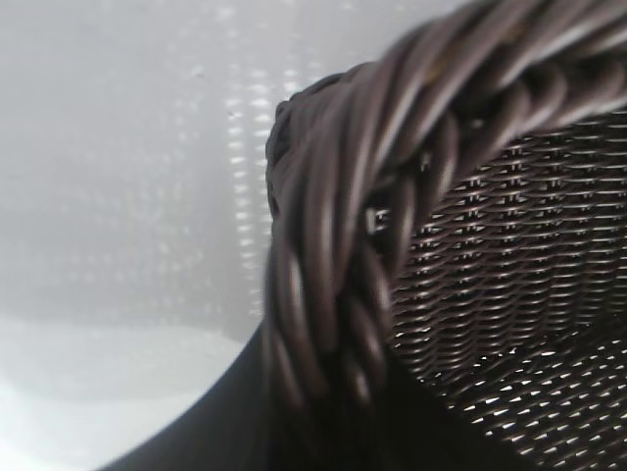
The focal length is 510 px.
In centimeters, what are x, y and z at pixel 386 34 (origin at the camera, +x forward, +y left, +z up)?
(21.0, -2.8, 7.8)

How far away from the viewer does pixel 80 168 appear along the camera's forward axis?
18.7 centimetres

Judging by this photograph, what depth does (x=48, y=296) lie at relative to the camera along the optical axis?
19.7 cm

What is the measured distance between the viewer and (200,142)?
0.650ft

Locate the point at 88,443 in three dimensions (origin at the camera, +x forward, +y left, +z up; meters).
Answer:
(0.221, 0.100, -0.095)

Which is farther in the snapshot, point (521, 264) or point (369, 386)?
point (521, 264)

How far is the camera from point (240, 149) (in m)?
0.205

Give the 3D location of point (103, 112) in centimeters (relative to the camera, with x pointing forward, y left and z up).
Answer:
(18.3, 7.8, 4.0)

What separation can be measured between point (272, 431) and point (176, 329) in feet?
0.527

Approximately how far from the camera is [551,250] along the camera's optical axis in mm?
229

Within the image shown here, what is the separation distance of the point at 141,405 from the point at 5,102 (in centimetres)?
13.5

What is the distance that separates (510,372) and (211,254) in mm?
149

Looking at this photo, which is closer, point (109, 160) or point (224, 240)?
point (109, 160)

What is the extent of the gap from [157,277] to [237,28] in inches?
4.06

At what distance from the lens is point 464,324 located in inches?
8.82

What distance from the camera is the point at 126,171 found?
0.192 meters

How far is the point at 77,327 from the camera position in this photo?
204 mm

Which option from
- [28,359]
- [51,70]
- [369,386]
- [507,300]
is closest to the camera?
[369,386]

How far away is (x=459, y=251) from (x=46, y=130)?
0.164 m

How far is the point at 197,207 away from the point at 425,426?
0.153 m

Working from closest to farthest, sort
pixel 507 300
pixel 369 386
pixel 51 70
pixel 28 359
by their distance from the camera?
pixel 369 386 → pixel 51 70 → pixel 28 359 → pixel 507 300

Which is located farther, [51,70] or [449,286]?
[449,286]

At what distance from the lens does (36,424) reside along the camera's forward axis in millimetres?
211
